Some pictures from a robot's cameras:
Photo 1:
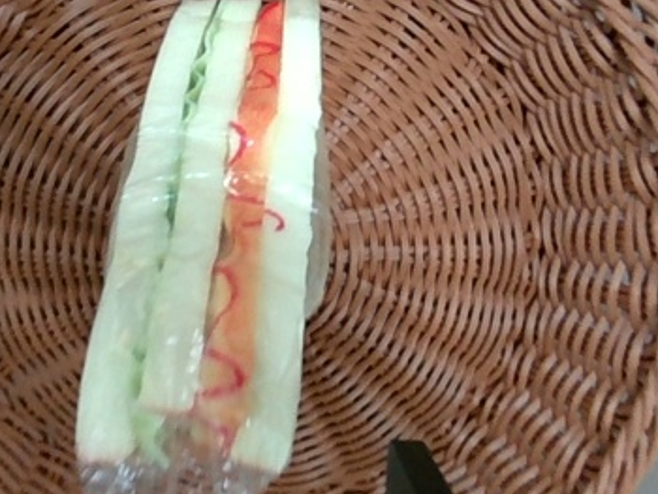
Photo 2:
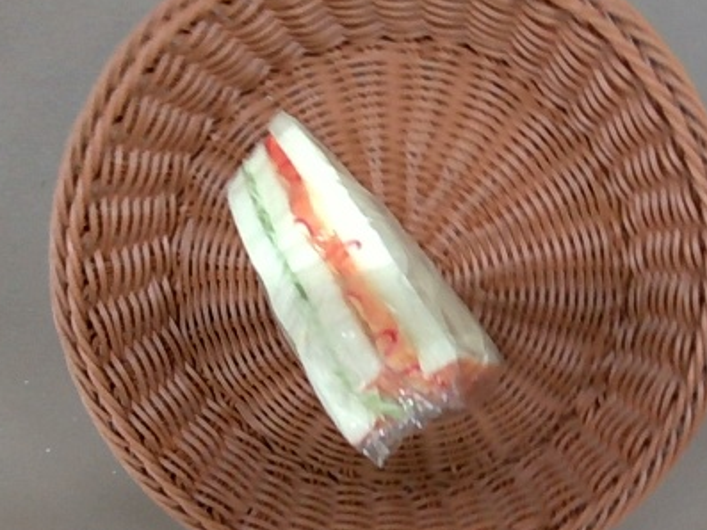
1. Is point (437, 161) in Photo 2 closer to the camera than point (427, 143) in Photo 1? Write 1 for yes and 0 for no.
0
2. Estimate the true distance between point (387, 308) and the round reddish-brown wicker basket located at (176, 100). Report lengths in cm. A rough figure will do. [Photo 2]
14 centimetres
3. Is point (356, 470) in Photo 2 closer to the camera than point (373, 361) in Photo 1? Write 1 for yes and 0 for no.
0
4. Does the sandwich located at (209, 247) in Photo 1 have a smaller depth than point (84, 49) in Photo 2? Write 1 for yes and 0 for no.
1
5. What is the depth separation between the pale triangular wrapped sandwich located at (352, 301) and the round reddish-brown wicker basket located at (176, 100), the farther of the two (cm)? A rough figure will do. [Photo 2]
7 centimetres
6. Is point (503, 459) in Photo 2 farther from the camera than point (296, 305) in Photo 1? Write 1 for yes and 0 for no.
1
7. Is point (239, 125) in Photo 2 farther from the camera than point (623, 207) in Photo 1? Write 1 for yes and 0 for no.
1
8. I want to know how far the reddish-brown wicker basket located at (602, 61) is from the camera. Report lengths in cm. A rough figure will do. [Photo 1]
23 centimetres
